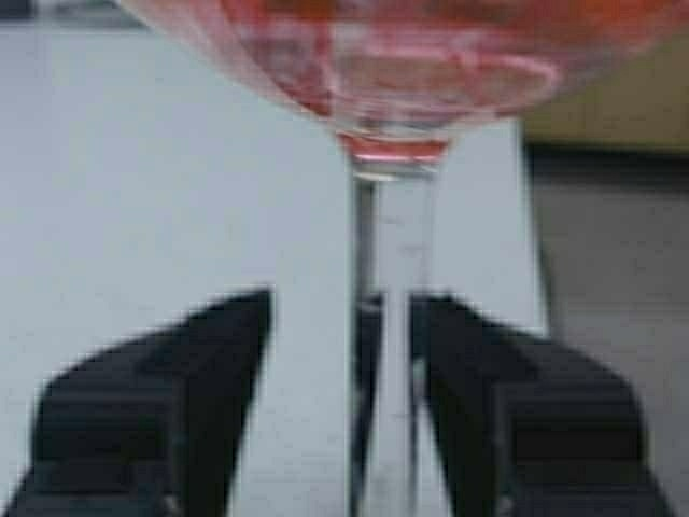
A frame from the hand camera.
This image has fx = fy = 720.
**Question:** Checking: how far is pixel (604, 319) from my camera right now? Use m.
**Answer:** 1.892 metres

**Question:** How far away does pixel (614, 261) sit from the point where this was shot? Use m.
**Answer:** 2.195 metres

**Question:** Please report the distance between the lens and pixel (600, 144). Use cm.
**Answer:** 307.9 centimetres

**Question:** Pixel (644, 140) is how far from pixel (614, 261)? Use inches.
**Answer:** 41.7 inches

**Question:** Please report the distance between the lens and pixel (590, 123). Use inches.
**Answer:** 118.3 inches

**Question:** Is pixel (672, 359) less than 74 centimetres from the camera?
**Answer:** no

